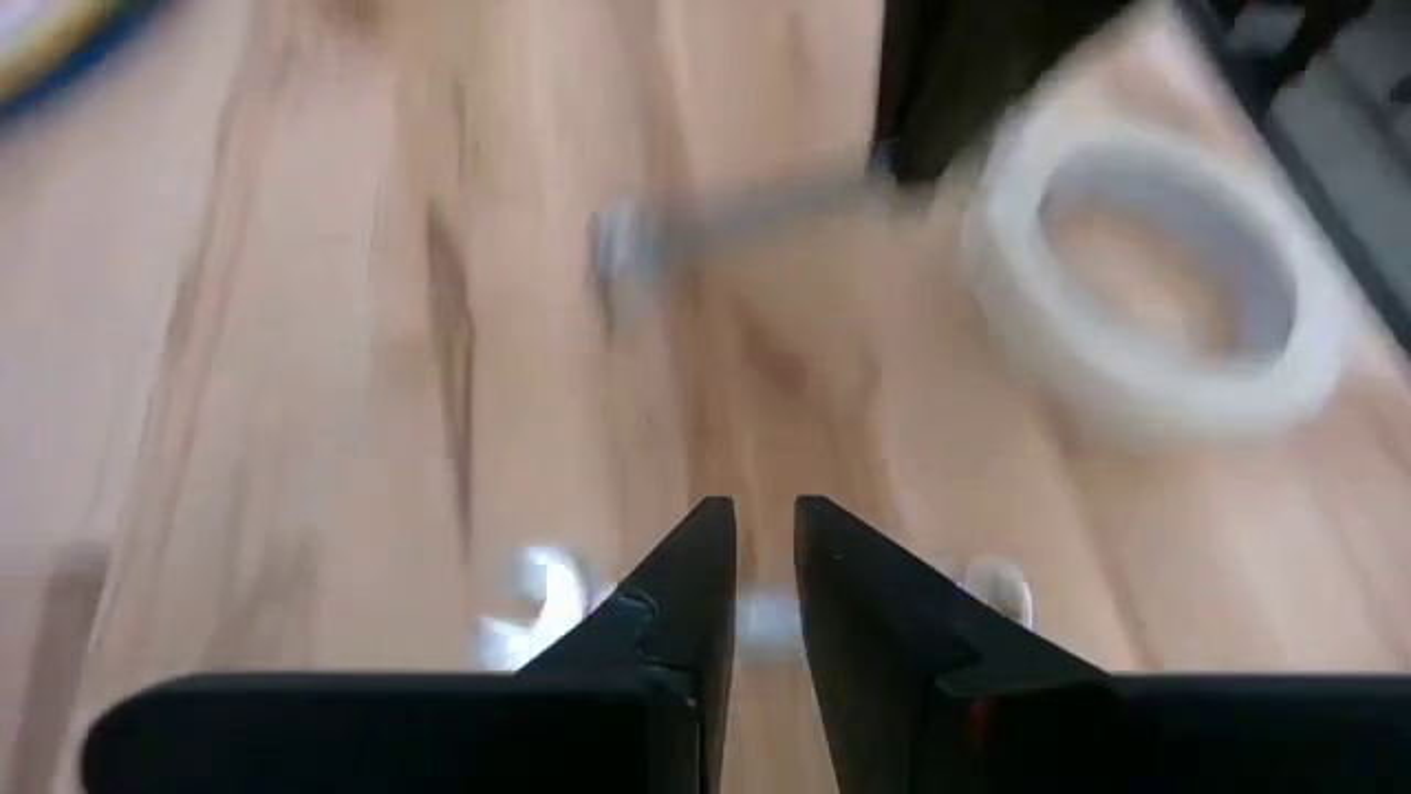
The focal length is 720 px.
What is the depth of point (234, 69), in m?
0.214
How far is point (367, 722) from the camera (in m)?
0.036
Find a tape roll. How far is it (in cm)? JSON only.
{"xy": [1154, 393], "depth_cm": 18.7}
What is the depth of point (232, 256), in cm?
18.4
